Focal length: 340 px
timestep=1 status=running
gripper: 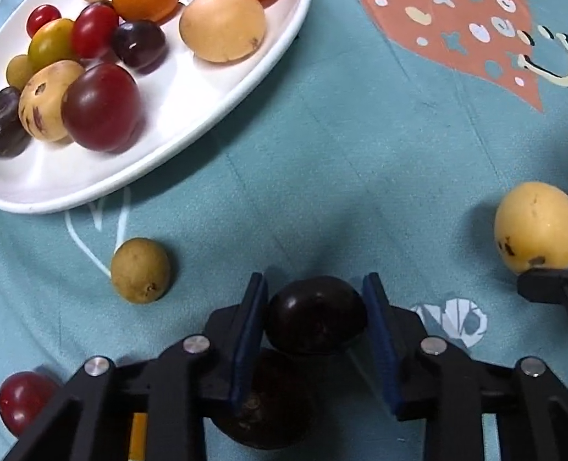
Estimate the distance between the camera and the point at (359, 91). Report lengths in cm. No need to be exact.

16 cm

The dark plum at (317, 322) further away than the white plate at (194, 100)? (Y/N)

N

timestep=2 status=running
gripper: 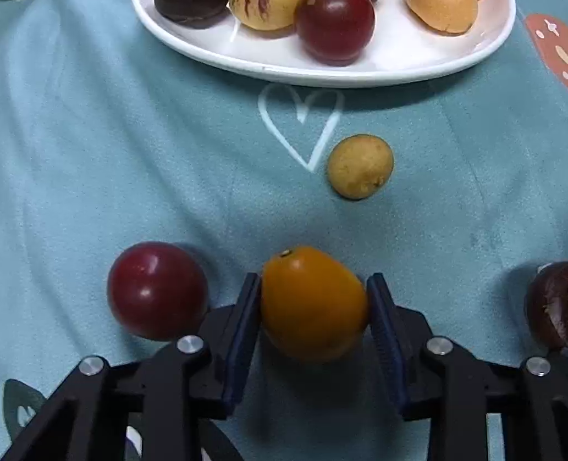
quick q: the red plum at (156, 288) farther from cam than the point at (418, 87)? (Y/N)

N

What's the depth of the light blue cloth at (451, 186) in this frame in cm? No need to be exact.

14 cm

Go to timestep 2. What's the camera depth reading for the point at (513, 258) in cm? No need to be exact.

14 cm

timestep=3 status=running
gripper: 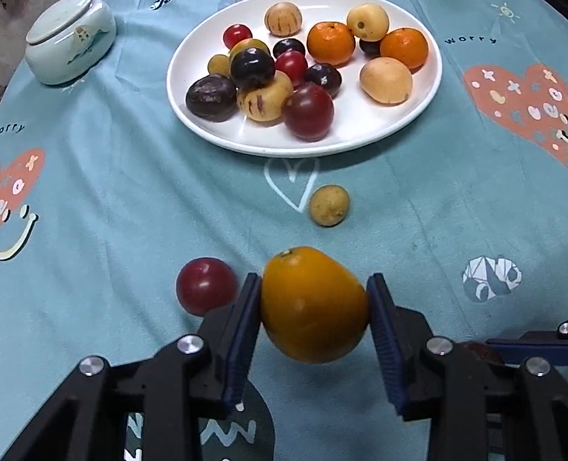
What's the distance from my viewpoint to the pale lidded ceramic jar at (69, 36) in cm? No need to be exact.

29 cm

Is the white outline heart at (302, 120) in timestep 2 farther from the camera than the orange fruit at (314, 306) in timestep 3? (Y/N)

Y

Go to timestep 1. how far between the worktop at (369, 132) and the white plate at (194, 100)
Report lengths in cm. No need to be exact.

9 cm

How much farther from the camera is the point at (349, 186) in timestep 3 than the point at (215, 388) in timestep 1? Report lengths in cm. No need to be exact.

17 cm

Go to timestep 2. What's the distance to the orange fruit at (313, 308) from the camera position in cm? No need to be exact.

10 cm

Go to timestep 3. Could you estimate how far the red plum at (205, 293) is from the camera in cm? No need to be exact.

19 cm

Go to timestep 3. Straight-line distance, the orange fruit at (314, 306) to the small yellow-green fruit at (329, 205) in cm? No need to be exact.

12 cm

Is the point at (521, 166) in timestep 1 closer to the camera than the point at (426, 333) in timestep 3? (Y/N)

N

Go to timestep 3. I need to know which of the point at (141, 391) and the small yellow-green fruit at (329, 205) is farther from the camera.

The small yellow-green fruit at (329, 205)

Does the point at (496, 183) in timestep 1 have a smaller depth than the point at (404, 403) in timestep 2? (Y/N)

N

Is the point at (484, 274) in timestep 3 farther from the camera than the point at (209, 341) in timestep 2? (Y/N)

Y

